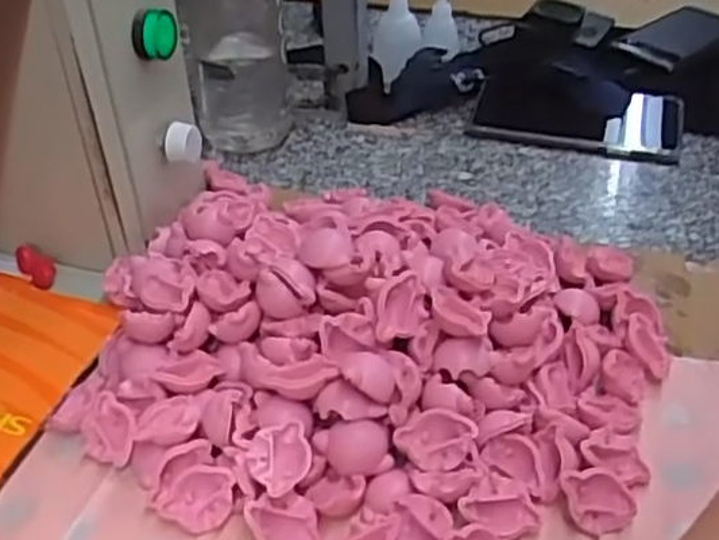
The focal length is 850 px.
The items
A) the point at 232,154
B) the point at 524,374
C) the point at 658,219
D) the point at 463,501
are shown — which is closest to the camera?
the point at 463,501

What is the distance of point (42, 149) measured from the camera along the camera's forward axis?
0.47 m

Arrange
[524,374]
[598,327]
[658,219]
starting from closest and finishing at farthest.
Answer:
[524,374]
[598,327]
[658,219]

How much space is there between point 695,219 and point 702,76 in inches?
7.03

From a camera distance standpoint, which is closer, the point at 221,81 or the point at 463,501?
the point at 463,501

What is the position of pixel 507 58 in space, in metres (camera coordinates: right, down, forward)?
(0.125, -0.177, 0.711)

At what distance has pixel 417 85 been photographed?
0.69m

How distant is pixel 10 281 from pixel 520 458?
0.31m

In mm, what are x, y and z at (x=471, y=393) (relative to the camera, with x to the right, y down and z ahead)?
(54, 60, 408)

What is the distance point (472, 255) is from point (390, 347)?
0.07 m

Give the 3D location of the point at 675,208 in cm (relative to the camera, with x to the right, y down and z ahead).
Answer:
(21.7, -4.2, 58.3)

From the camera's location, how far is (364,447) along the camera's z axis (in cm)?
39.3

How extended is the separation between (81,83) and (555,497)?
30.8cm

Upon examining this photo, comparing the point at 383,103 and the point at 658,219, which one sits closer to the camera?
the point at 658,219

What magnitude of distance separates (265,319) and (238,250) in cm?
4.5

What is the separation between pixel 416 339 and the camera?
413 mm

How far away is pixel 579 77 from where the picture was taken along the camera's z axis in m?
0.66

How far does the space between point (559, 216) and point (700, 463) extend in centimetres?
21.3

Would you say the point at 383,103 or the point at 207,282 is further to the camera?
the point at 383,103

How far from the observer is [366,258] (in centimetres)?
43.2

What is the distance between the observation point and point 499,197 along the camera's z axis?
598 millimetres

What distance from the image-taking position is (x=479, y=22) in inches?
31.38

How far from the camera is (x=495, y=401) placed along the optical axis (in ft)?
1.35
